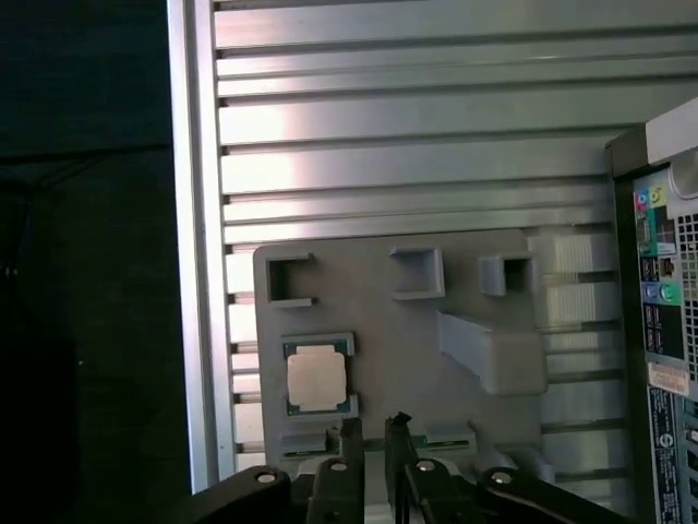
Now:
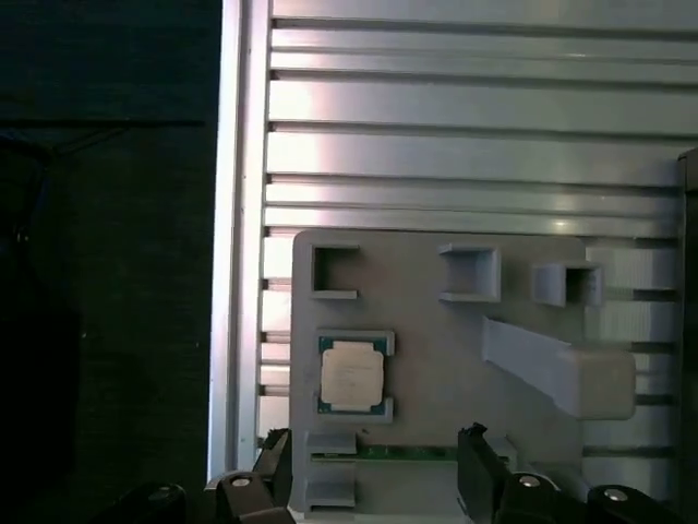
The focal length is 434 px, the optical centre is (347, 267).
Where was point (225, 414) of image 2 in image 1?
[203, 424]
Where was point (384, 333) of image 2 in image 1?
[343, 335]
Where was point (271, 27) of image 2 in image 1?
[215, 58]
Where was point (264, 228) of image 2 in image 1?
[225, 246]
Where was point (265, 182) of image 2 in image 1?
[222, 203]
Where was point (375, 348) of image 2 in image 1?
[336, 350]
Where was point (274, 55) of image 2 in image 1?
[221, 83]
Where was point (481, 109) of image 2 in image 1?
[419, 117]
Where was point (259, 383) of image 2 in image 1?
[232, 392]
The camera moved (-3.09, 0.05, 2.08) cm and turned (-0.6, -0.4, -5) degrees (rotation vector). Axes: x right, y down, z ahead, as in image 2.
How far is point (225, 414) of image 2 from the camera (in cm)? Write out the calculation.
In image 1: (203, 424)
Lens distortion: small
Without the rotation = (203, 424) rotated by (0.6, 0.4, 5) degrees = (194, 406)
Parallax in x = 194 - 225 = -31 px
Pixels from centre = 194 - 347 = -153 px
Depth = (focal length · move right - pixels from centre · move ahead) / parallax = (434 · (-3.09) - (-153) · 2.08) / (-31) = (-1341.06 - (-318.24)) / (-31) = -1022.82 / (-31) = 33.0 cm
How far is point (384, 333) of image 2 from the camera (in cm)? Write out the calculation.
In image 1: (343, 335)
Lens distortion: small
Without the rotation = (343, 335) rotated by (0.6, 0.4, 5) degrees = (340, 330)
Parallax in x = 340 - 384 = -44 px
Pixels from centre = 340 - 347 = -7 px
Depth = (focal length · move right - pixels from centre · move ahead) / parallax = (434 · (-3.09) - (-7) · 2.08) / (-44) = (-1341.06 - (-14.56)) / (-44) = -1326.5 / (-44) = 30.1 cm
